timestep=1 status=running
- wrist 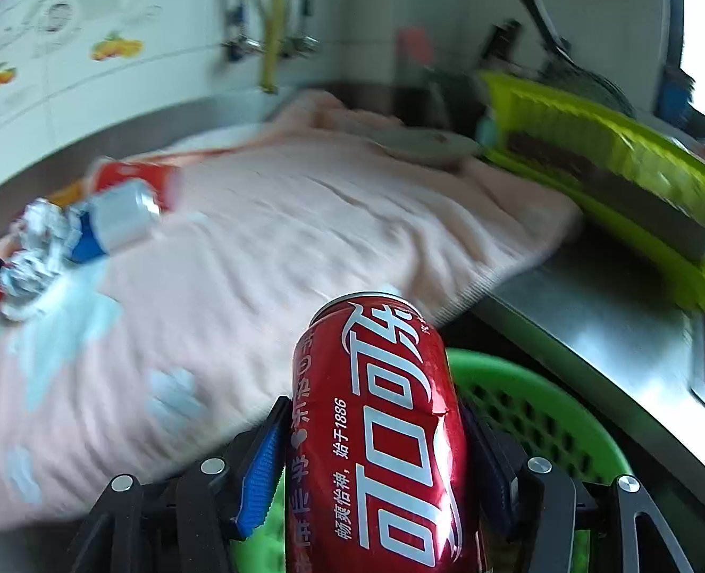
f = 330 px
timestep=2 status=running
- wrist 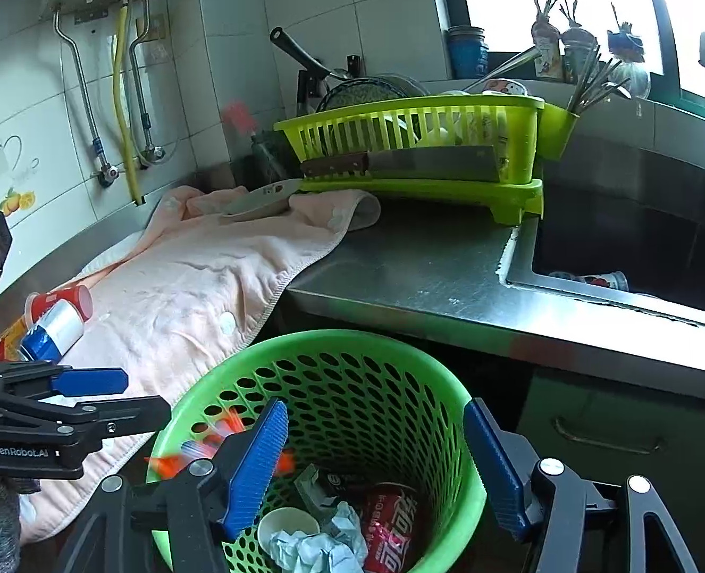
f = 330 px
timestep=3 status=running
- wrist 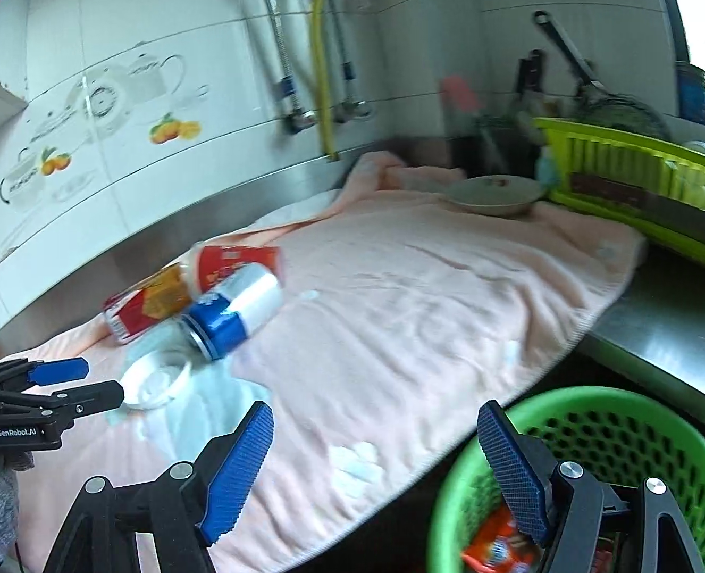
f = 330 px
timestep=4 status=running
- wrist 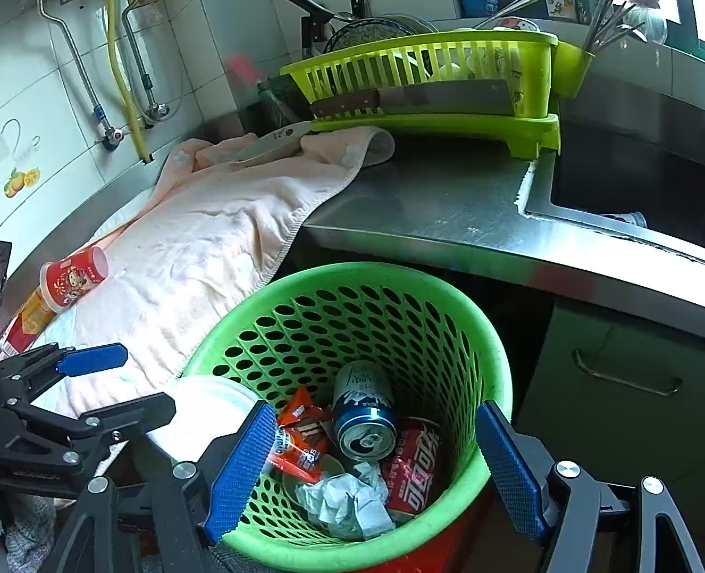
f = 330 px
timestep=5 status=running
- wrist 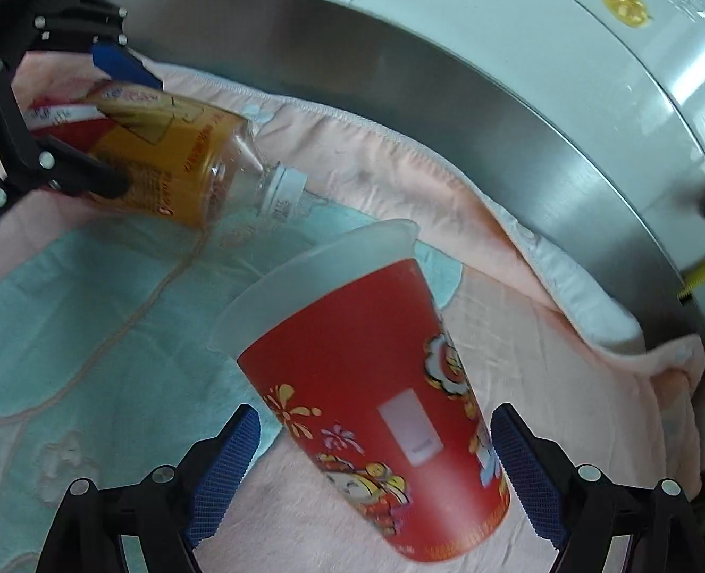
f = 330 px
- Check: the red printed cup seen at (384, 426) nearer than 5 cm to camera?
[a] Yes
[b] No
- b
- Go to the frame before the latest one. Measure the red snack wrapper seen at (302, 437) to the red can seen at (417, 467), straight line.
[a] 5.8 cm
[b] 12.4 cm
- b
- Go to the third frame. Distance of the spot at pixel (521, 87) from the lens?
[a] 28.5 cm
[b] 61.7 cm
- b
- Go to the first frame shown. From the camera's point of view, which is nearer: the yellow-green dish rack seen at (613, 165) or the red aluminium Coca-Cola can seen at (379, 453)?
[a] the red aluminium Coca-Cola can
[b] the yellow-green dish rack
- a
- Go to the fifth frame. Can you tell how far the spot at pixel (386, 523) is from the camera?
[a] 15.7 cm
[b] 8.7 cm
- b
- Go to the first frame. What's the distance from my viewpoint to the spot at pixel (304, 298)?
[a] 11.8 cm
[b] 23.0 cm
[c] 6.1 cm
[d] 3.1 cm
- b
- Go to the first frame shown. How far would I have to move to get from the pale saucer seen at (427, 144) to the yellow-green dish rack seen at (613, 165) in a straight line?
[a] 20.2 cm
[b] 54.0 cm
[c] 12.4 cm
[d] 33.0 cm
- d
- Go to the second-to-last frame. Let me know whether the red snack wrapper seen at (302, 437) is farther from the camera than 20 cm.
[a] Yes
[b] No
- a
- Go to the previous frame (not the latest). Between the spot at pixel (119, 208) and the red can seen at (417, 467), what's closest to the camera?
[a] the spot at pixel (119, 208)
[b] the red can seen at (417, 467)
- b
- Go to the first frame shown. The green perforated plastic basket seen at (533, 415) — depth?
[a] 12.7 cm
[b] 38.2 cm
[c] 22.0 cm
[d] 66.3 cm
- c
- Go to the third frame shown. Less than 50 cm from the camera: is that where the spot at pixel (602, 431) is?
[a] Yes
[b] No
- a
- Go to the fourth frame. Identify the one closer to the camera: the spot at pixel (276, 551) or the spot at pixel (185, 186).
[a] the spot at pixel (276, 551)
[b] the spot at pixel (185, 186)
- a
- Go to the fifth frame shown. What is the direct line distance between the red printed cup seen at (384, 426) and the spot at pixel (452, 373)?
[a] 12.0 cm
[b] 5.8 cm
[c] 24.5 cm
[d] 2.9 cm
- d
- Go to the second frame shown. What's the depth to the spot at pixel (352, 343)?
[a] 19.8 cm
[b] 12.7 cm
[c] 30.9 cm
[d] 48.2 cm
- c
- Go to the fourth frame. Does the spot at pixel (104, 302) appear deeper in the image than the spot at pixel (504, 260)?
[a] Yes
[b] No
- a
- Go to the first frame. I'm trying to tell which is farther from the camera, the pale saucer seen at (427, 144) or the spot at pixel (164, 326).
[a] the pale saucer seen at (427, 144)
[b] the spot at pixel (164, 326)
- a
